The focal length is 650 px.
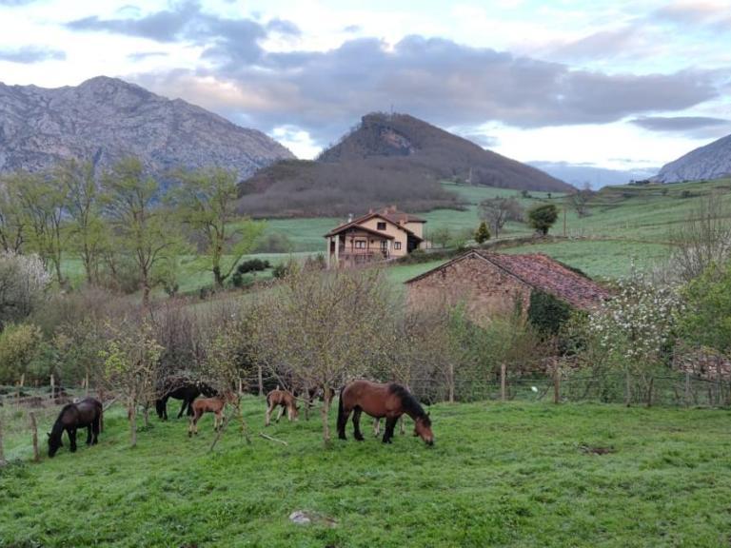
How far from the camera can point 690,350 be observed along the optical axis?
27.6 metres

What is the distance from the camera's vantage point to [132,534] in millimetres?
11504

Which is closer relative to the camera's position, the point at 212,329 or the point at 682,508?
the point at 682,508

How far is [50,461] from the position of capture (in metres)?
17.1

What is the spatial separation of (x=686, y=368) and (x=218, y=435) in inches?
754

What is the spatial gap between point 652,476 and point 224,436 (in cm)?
1097

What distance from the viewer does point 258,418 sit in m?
21.1

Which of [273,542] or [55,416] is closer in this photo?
[273,542]

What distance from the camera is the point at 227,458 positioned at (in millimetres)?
15366

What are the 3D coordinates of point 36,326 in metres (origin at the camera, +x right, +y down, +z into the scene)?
(-18.80, 3.04, 34.98)

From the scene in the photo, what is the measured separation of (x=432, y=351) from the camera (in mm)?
27094

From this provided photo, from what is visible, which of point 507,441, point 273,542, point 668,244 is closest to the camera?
point 273,542

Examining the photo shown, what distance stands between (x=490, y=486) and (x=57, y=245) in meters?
48.0

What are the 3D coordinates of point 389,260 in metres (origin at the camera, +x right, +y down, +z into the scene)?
(2.22, -1.37, 65.43)

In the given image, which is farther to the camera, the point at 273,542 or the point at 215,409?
the point at 215,409

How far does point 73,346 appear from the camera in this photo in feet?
107

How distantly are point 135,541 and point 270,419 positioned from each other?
943 cm

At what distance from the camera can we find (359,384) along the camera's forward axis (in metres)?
16.0

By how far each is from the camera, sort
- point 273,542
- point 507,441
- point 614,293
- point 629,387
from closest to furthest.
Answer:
point 273,542 → point 507,441 → point 629,387 → point 614,293

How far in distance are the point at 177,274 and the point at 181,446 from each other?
39174mm

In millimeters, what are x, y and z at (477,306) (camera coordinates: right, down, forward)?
(6290, 1896, 38770)

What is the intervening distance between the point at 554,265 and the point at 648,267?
591 centimetres

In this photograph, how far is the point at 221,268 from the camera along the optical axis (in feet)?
208
